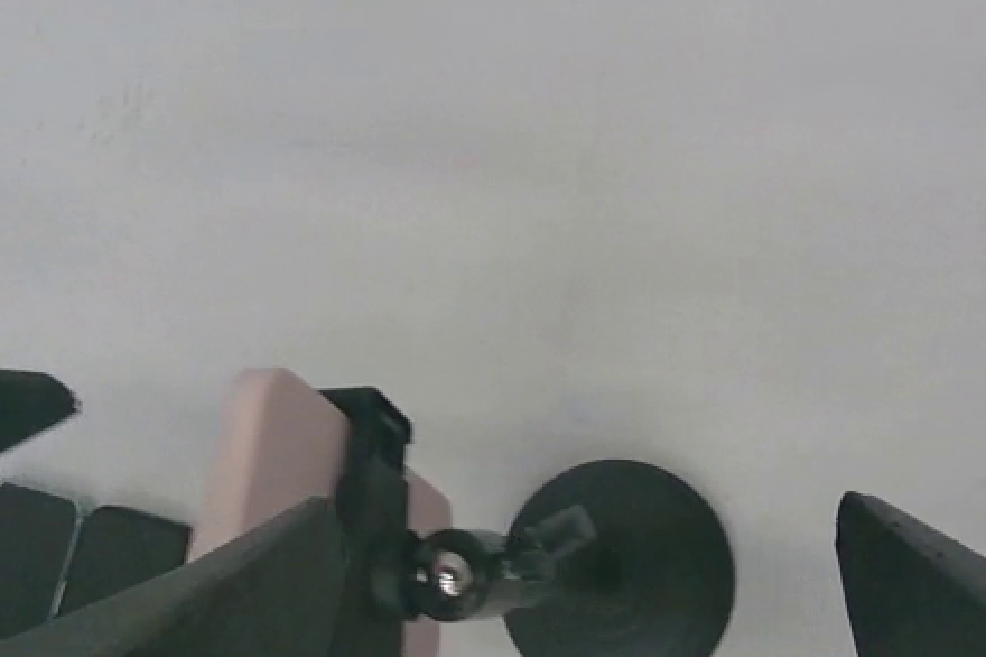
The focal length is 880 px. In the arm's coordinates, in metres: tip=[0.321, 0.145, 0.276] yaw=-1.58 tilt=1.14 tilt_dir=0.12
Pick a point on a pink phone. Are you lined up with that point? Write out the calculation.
Pink phone: at (285, 436)
Going straight down, the gripper lands at: (754, 583)
Gap right in the image ≈ -0.096 m
Gap up in the image ≈ 0.030 m
Image right, in the arm's axes = (cos(yaw), sin(yaw)) = (cos(-1.58), sin(-1.58)) = (-0.009, -1.000)
Image up, in the arm's axes = (-sin(yaw), cos(yaw)) = (1.000, -0.009)
Move = gap right × image right + gap up × image up = -0.096 × (-0.009, -1.000) + 0.030 × (1.000, -0.009) = (0.031, 0.096) m
New position = tip + move = (0.321, 0.145) + (0.031, 0.096) = (0.352, 0.241) m
Distance to move = √(0.031² + 0.096²) = 0.101 m
Lined up (within 0.02 m)? 0.101 ≥ 0.02, so no
